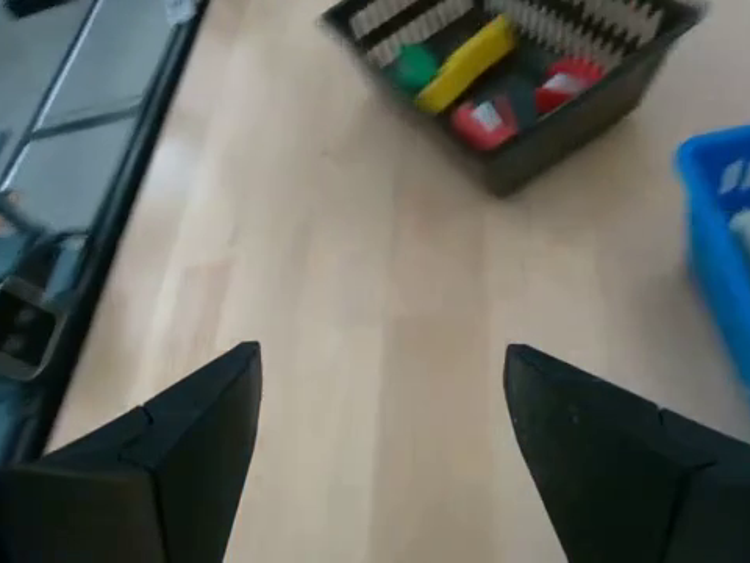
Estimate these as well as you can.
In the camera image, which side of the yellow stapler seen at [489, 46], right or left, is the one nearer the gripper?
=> left
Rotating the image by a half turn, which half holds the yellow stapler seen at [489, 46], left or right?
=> left
